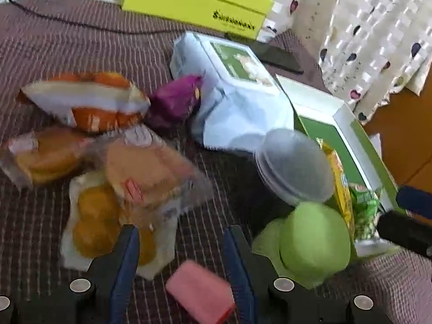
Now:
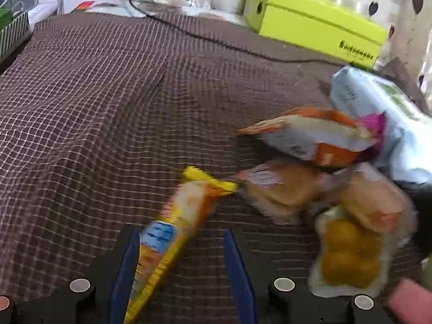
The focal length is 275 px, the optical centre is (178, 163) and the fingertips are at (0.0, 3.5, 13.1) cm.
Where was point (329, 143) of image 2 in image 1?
[92, 107]
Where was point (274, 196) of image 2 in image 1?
[24, 161]
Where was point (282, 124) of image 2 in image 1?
[28, 90]
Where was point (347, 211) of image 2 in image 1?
[106, 179]
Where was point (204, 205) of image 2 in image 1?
out of view
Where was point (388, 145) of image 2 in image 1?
[205, 108]
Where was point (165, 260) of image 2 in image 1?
out of view
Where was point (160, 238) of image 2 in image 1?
out of view
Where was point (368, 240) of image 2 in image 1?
[120, 210]
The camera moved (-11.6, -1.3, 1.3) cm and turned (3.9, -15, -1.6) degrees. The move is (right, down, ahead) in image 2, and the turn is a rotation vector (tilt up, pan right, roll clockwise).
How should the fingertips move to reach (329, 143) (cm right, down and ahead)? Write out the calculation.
Same point in image 1: (92, 107)
Lens distortion: too large to triangulate
Estimated depth ≈ 17.2 cm
Right of the camera ≈ 10.6 cm
Down from the camera ≈ -1.4 cm
From the fingertips = (right, down, depth) − fingertips = (10.6, -1.4, 17.2) − (0.0, 3.5, 13.1) = (10.6, -4.9, 4.1) cm
Would closing now pinch that exact spot? no
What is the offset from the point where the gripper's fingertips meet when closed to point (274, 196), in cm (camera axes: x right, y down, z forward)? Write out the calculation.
Same point in image 1: (24, 161)
Lens distortion: too large to triangulate
Estimated depth ≈ 16.6 cm
Right of the camera ≈ 6.1 cm
Down from the camera ≈ 2.1 cm
From the fingertips = (right, down, depth) − fingertips = (6.1, 2.1, 16.6) − (0.0, 3.5, 13.1) = (6.1, -1.4, 3.5) cm
Would closing now pinch that exact spot? no
